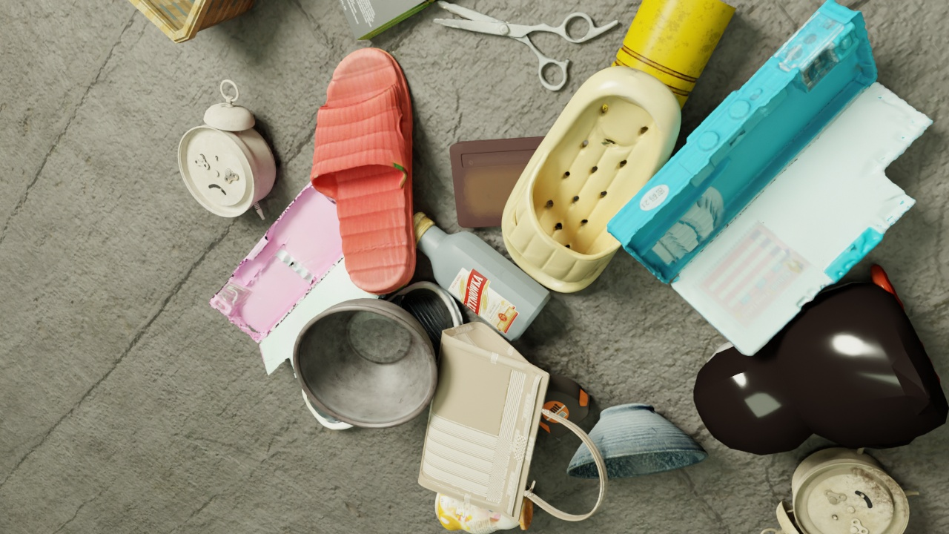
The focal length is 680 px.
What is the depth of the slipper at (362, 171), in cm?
67.4
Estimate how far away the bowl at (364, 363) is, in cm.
69.5
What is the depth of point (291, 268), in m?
0.756
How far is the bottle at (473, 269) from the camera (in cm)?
69.8
